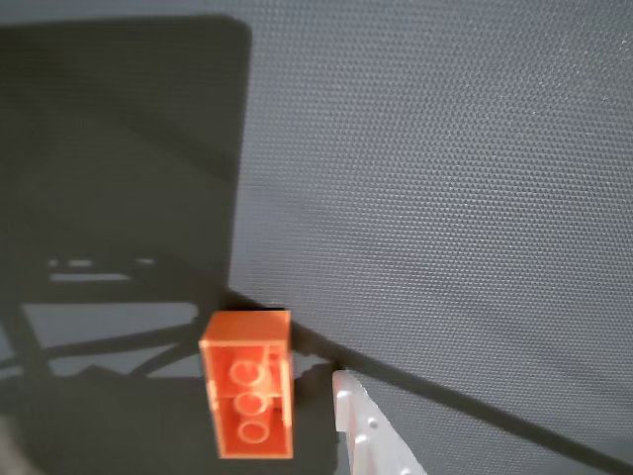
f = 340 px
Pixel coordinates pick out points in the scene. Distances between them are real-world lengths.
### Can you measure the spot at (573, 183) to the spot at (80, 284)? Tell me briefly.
approx 14.0 centimetres

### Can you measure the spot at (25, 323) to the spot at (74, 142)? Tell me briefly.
approx 6.6 centimetres

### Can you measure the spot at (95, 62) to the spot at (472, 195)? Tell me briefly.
approx 9.9 centimetres

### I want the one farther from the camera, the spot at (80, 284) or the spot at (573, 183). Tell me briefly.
The spot at (80, 284) is the more distant one.

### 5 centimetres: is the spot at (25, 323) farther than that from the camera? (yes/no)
Yes

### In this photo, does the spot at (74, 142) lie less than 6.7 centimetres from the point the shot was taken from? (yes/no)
No

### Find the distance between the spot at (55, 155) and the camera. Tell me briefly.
Maybe 9.4 centimetres.

